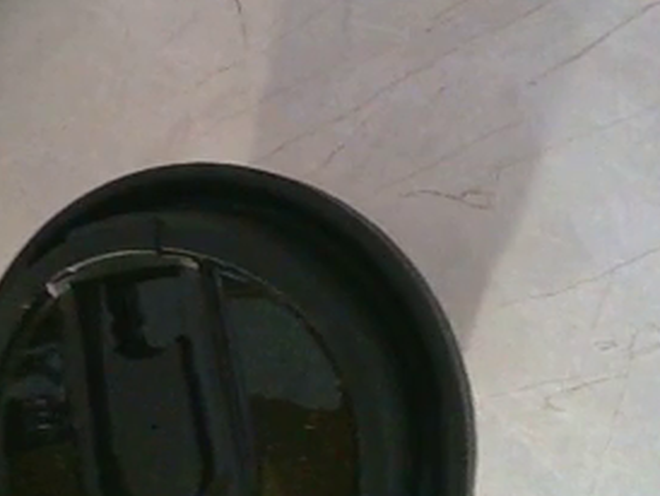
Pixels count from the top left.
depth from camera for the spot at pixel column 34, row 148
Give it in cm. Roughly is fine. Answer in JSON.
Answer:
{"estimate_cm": 27}
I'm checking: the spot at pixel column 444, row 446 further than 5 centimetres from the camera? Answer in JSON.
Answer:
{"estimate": true}
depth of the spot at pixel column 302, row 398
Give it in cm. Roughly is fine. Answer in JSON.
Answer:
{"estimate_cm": 12}
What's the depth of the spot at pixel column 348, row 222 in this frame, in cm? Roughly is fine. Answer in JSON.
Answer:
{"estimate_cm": 13}
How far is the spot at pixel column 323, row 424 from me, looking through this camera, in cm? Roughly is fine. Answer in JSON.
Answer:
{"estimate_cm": 12}
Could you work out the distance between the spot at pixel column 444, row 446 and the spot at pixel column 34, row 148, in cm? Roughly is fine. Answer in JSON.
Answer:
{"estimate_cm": 18}
